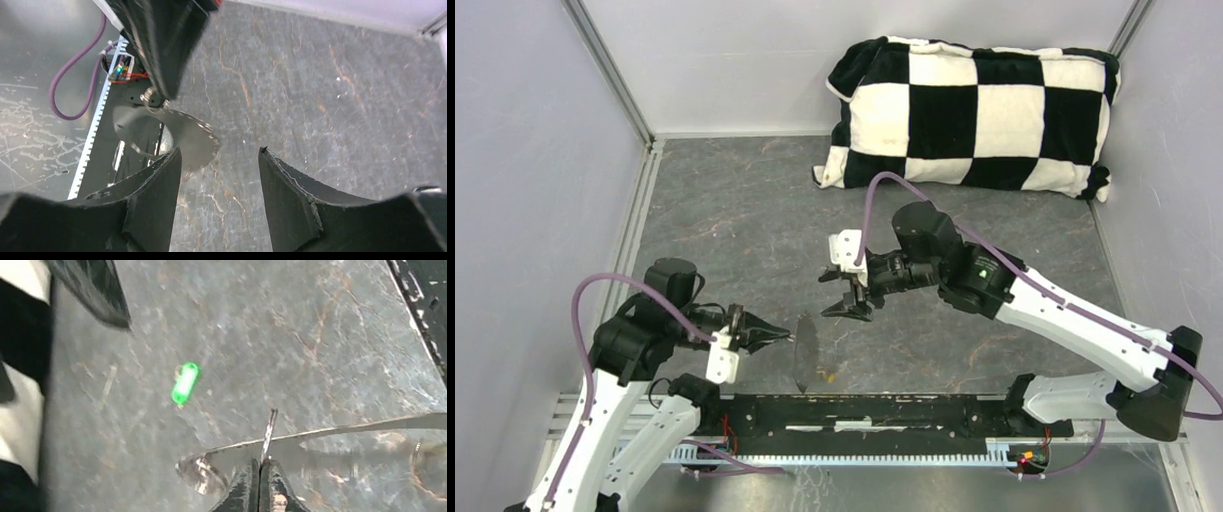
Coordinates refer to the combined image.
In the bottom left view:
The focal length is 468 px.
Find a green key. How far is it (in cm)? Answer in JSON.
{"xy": [185, 383], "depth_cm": 53.7}
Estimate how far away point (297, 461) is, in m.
0.427
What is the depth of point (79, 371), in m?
0.678
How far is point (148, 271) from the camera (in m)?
0.645
